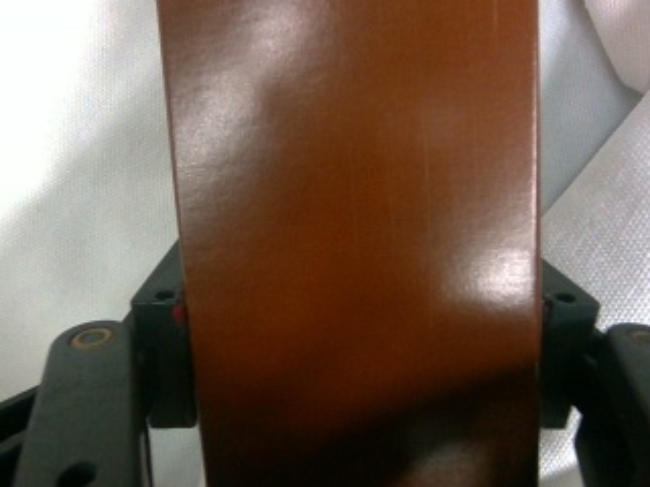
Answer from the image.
Question: From where the camera is, is the surface at x=512, y=335 the more distant one compared to the surface at x=23, y=179? (yes/no)
Answer: No.

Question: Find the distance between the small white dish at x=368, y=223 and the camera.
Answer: I don't see a small white dish.

Question: Which is farther away in this picture, the surface at x=577, y=149 or the surface at x=449, y=350?
Answer: The surface at x=577, y=149, by depth.

Question: Find the distance between the box at x=360, y=234 and the camera.
Answer: About 6.8 cm from the camera.

